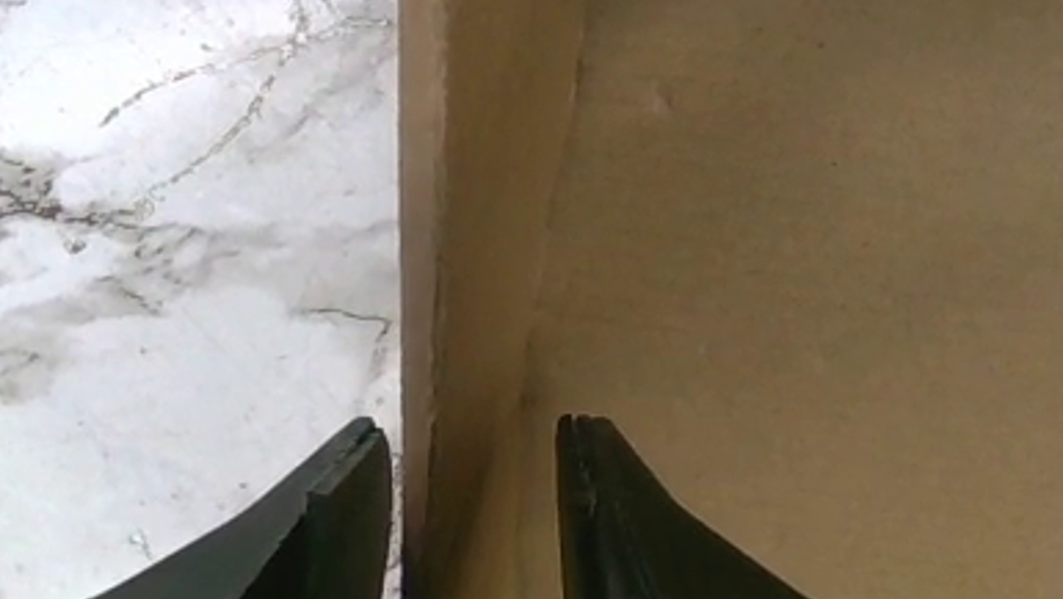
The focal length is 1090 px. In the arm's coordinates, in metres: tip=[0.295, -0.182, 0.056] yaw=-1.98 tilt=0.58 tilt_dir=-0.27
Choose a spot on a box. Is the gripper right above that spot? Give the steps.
Box: pixel (898, 12)
Where the gripper would land: (474, 438)
Gap right in the picture ~ 0.056 m
Gap up in the picture ~ 0.057 m
Picture right, in the arm's axes = (cos(yaw), sin(yaw)) = (cos(-1.98), sin(-1.98)) = (-0.398, -0.917)
Picture up, in the arm's axes = (-sin(yaw), cos(yaw)) = (0.917, -0.398)
Move = gap right * picture right + gap up * picture up = 0.056 * (-0.398, -0.917) + 0.057 * (0.917, -0.398) = (0.030, -0.074) m
New position = tip + move = (0.295, -0.182) + (0.030, -0.074) = (0.325, -0.256) m
Distance to move = sqrt(0.030**2 + (-0.074)**2) = 0.080 m
Lined up (within 0.02 m)? 0.080 >= 0.02, so no
